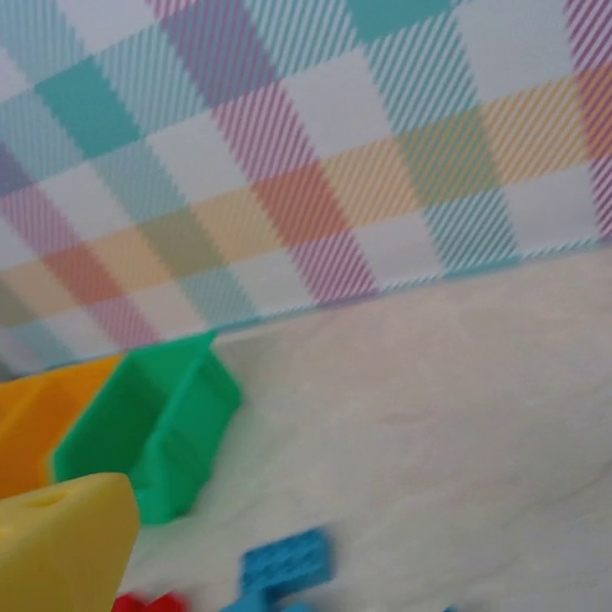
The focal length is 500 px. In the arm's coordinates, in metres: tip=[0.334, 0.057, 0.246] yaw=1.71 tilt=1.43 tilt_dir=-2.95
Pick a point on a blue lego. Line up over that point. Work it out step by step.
Blue lego: pixel (286, 562)
Where the gripper would land: below the image
Error right in the image ≈ -0.152 m
Error up in the image ≈ 0.124 m
Image right, in the arm's axes = (cos(yaw), sin(yaw)) = (cos(1.71), sin(1.71)) = (-0.139, 0.990)
Image up, in the arm's axes = (-sin(yaw), cos(yaw)) = (-0.990, -0.139)
Move = error right × image right + error up × image up = -0.152 × (-0.139, 0.990) + 0.124 × (-0.990, -0.139) = (-0.102, -0.168) m
New position = tip + move = (0.334, 0.057) + (-0.102, -0.168) = (0.232, -0.111) m
Distance to move = √((-0.102)² + (-0.168)²) = 0.197 m
Already lined up (within 0.02 m)? 0.197 ≥ 0.02, so no
